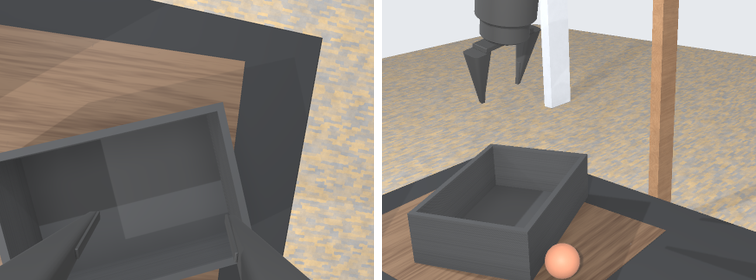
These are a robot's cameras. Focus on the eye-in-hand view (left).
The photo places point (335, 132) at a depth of 1.31m.
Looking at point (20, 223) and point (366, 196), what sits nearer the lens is point (20, 223).
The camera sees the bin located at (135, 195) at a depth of 0.32m.
